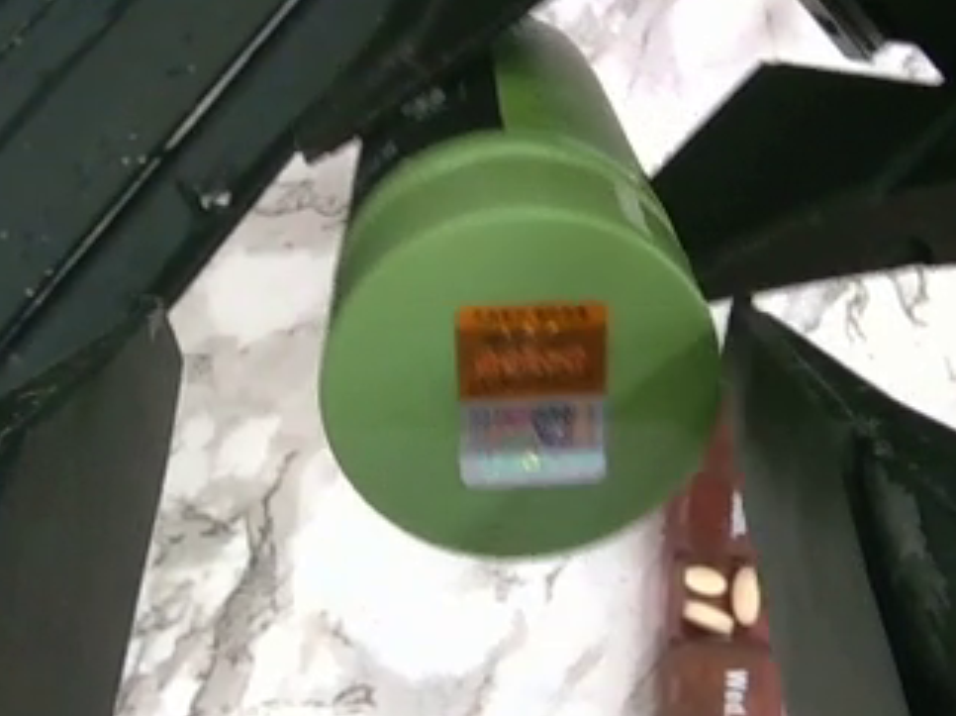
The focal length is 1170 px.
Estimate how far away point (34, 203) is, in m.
0.384
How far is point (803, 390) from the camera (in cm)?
11.4
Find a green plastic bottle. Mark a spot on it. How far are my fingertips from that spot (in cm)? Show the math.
Where the fingertips would meet: pixel (444, 347), depth ≈ 14.9 cm
Green plastic bottle: pixel (521, 372), depth ≈ 14.1 cm
Ahead = object depth - fingertip depth = 14.1 - 14.9 = -0.8 cm
Right of the fingertips ≈ 1.0 cm
Down from the fingertips ≈ 0.2 cm
Total distance = sqrt(ahead^2 + right^2 + down^2) = sqrt((-0.8)^2 + 1.0^2 + 0.2^2) = 1.3 cm
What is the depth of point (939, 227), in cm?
16.6
